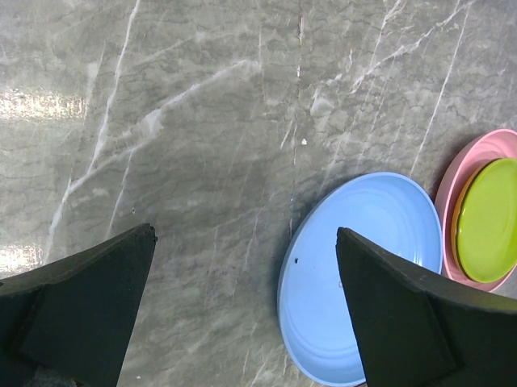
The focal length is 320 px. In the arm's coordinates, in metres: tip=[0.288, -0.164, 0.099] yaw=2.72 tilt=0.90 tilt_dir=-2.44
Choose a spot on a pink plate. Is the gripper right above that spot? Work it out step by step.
Pink plate: at (498, 144)
Spot straight below the gripper: (190, 209)
Error right in the image ≈ 0.360 m
Error up in the image ≈ 0.060 m
Image right, in the arm's axes = (cos(yaw), sin(yaw)) = (cos(2.72), sin(2.72)) = (-0.912, 0.409)
Image up, in the arm's axes = (-sin(yaw), cos(yaw)) = (-0.409, -0.912)
Move = error right * image right + error up * image up = 0.360 * (-0.912, 0.409) + 0.060 * (-0.409, -0.912) = (-0.353, 0.093) m
Goal = tip + move = (0.288, -0.164) + (-0.353, 0.093) = (-0.065, -0.071) m
Distance to move = sqrt((-0.353)^2 + 0.093^2) = 0.365 m
Lined up (within 0.02 m)? 0.365 >= 0.02, so no
